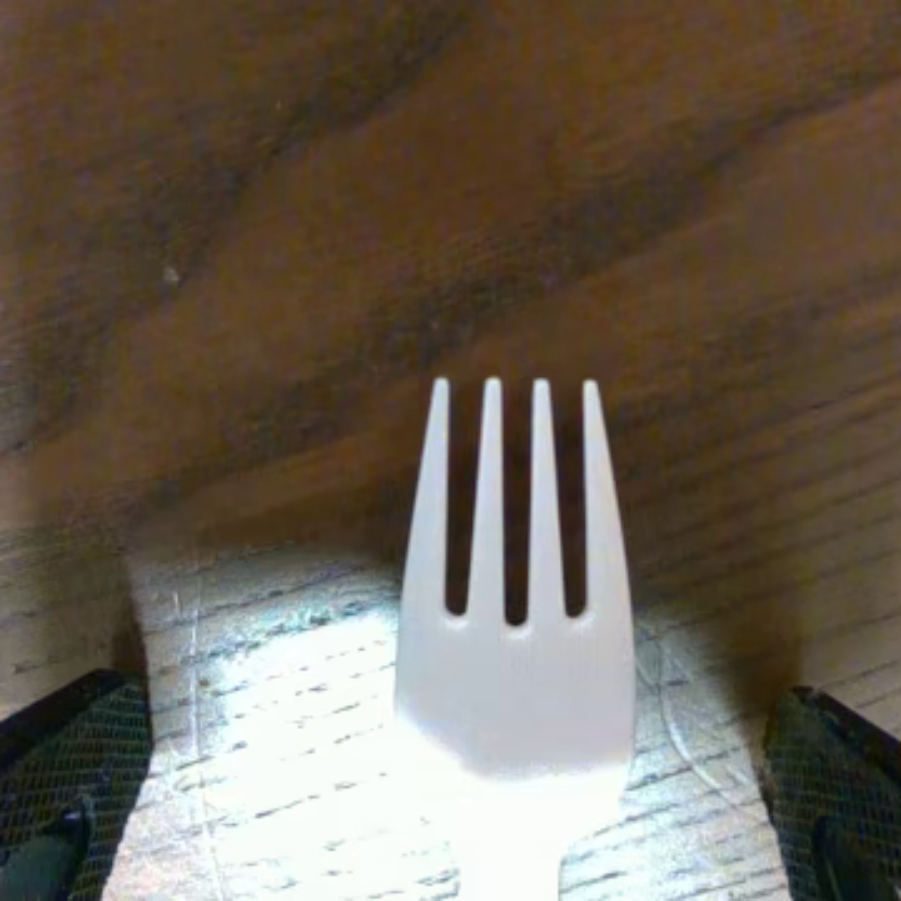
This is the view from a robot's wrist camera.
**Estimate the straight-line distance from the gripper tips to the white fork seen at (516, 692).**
0.6 inches

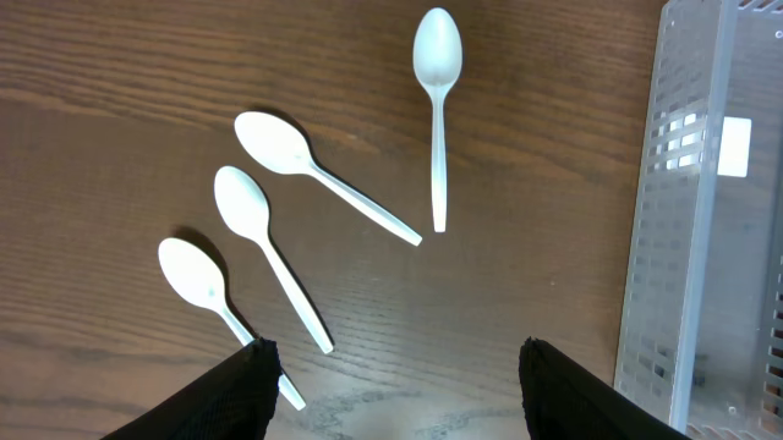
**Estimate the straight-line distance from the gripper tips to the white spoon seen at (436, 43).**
10.5 inches

